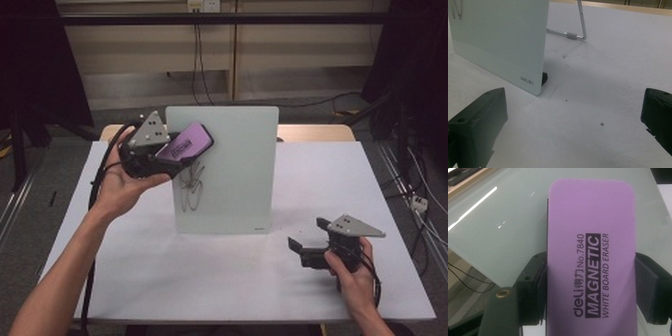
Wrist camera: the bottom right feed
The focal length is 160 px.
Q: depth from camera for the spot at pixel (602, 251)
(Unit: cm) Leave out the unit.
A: 8.6
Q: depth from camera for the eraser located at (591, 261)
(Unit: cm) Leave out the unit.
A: 8.5
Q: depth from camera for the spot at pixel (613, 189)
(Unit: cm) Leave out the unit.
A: 8.8
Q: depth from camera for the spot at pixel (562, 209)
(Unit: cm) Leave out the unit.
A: 8.7
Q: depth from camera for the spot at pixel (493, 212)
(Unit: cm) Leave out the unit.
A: 10.3
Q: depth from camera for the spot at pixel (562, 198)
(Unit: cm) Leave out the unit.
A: 8.8
